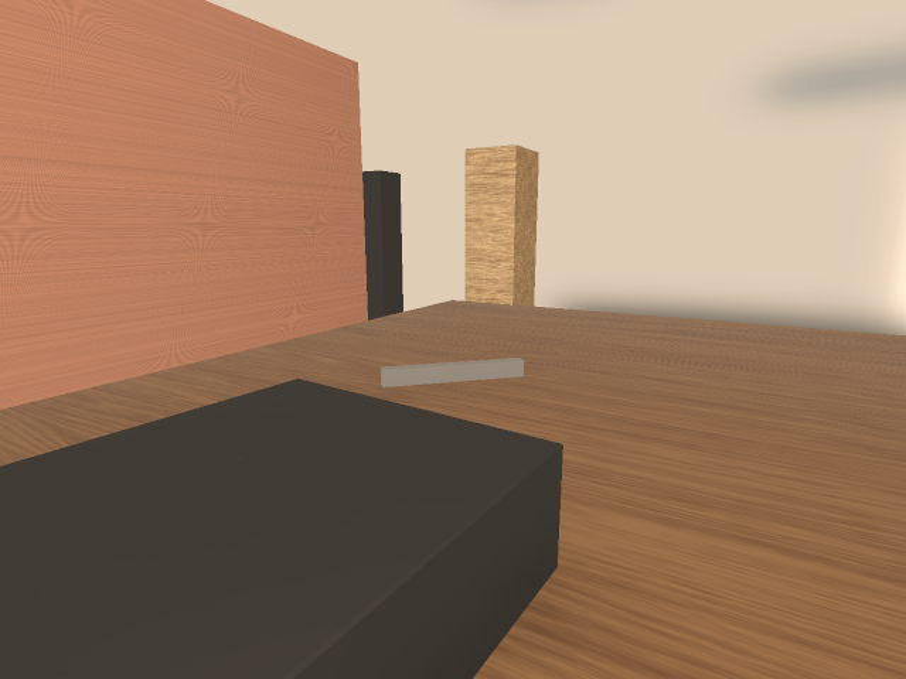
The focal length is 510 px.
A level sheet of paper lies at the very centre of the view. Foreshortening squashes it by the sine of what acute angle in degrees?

about 12 deg

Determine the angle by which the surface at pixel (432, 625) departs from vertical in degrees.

about 0 deg

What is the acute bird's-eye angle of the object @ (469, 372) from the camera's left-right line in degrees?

about 14 deg

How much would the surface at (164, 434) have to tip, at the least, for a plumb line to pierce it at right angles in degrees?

about 0 deg

